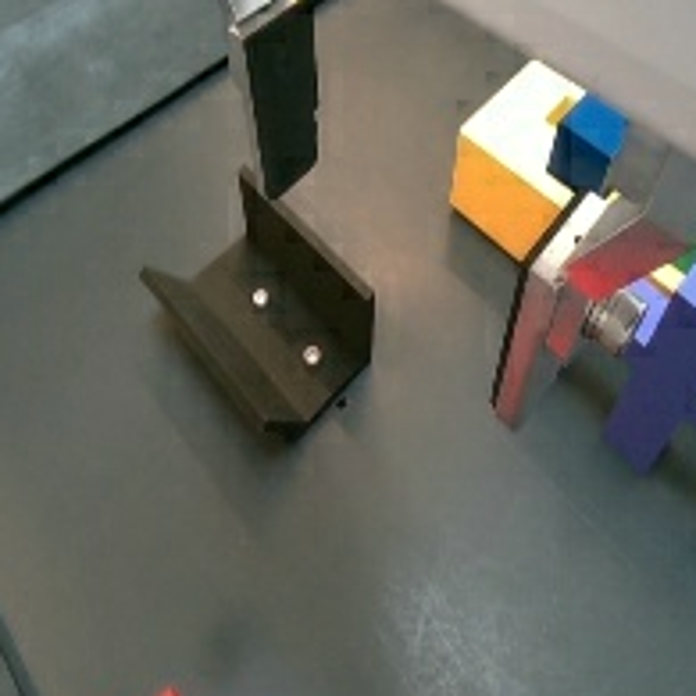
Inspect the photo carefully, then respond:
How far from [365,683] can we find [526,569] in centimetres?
9.8

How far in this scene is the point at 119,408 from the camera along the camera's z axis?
346mm

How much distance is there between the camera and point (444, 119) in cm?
47.2

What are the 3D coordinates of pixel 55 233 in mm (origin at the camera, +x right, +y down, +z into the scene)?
(-215, -63, 416)

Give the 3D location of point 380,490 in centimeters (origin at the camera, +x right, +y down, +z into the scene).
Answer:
(1.9, 6.2, 31.7)

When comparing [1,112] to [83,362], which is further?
[1,112]

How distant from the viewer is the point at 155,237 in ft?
1.355

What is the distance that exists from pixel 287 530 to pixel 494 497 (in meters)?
0.118

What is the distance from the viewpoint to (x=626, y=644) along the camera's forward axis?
0.904 ft

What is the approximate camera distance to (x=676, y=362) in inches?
10.51

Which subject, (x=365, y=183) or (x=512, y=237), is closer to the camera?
(x=512, y=237)

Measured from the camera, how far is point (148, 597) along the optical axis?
0.956 ft

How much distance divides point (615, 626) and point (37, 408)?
13.69 inches

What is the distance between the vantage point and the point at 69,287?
0.391 m

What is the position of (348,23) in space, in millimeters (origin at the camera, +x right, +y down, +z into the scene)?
(0, -231, 540)

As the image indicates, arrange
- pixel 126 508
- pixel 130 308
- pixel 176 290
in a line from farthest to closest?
pixel 130 308
pixel 176 290
pixel 126 508

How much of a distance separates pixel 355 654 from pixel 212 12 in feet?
1.394

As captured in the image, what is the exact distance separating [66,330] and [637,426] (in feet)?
1.176

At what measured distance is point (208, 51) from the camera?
1.639 feet

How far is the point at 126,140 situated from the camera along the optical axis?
1.518ft

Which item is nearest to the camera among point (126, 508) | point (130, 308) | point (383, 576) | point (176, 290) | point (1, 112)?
point (383, 576)

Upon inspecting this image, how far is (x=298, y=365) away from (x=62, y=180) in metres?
0.239

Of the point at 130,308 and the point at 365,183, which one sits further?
the point at 365,183
